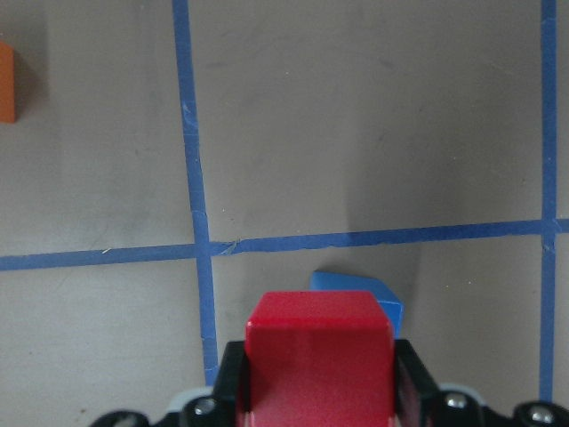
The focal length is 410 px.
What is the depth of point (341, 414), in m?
0.14
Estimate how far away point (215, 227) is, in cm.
27.6
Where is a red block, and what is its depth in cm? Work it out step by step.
Position in the image: (318, 347)
Endpoints: (248, 358), (393, 358)
Size in the image = 393 − 248 = 145 px
Actual size ≈ 4.9 cm
Depth = focal length × actual size / size in the image = 410 × 4.9 / 145 = 13.9 cm
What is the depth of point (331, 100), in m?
0.27
